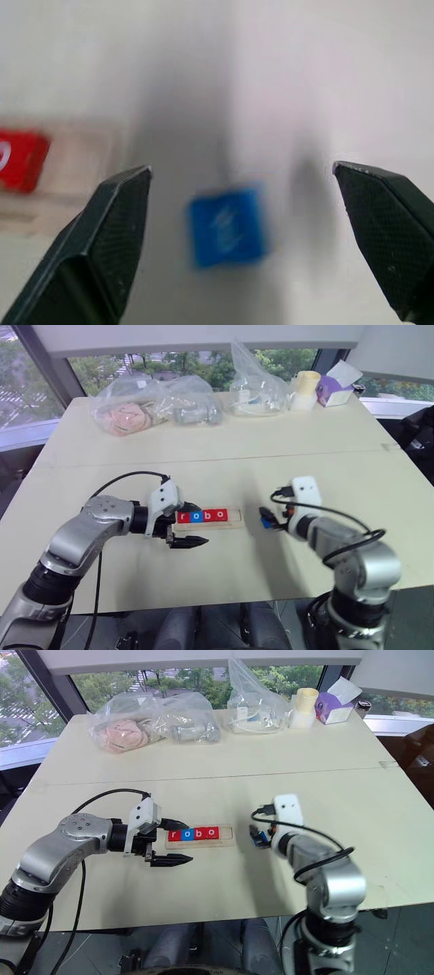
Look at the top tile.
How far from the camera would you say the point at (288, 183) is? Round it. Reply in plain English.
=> The depth at the point at (288, 183) is 12 cm.
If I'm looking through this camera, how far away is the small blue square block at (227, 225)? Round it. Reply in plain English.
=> Measured from the camera, the small blue square block at (227, 225) is 12 cm away.
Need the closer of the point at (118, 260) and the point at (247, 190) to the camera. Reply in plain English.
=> Of the point at (118, 260) and the point at (247, 190), the camera is closer to the point at (118, 260).
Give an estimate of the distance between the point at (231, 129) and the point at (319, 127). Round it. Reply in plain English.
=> As the crow flies, the point at (231, 129) to the point at (319, 127) is 4 cm.
